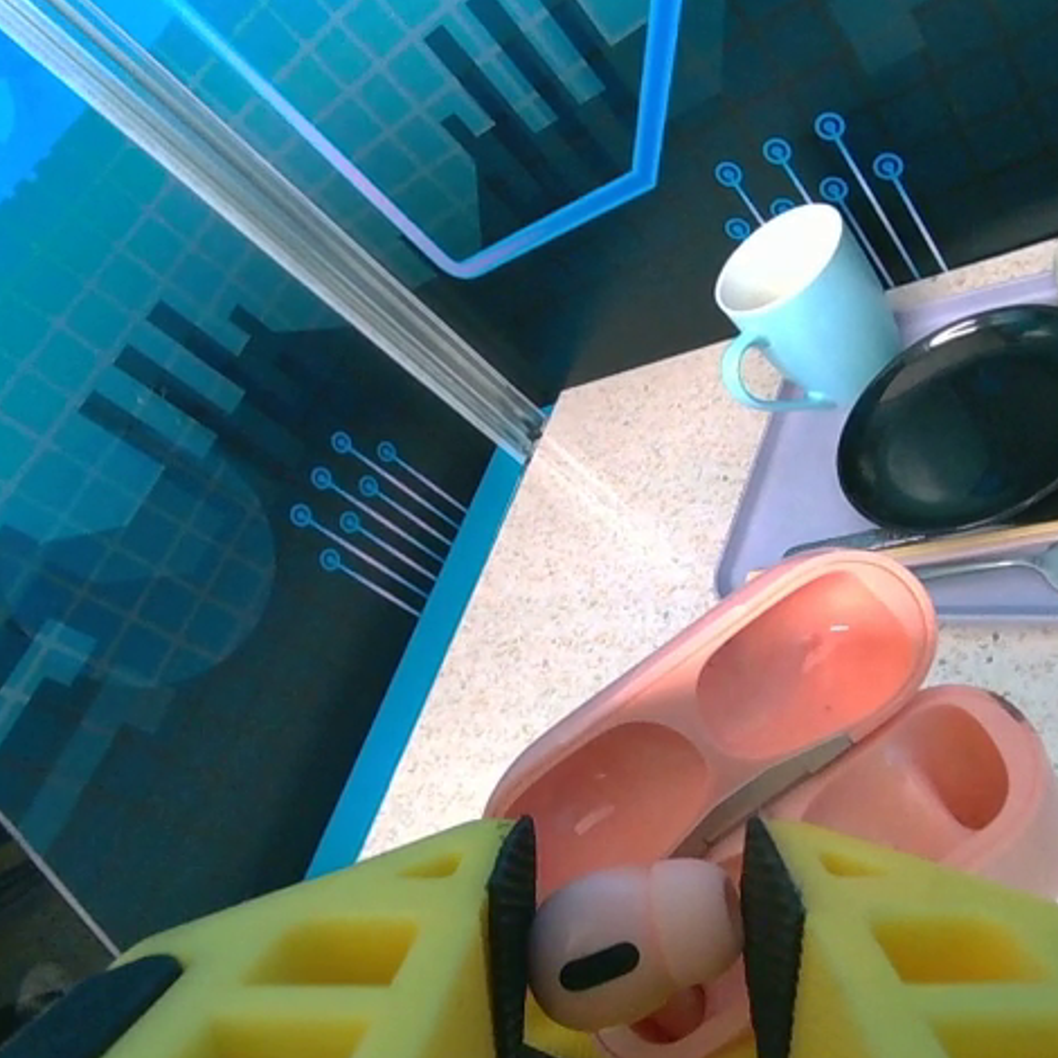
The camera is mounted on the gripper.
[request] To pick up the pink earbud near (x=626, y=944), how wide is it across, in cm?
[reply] ~1.5 cm.
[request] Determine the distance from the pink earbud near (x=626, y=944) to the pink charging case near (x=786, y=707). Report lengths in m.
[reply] ~0.033 m.
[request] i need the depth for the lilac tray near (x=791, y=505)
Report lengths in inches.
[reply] ~21.1 in.
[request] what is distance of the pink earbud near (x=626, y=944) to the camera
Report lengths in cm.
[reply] ~8.3 cm.
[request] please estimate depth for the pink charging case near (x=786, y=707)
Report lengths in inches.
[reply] ~4.1 in.
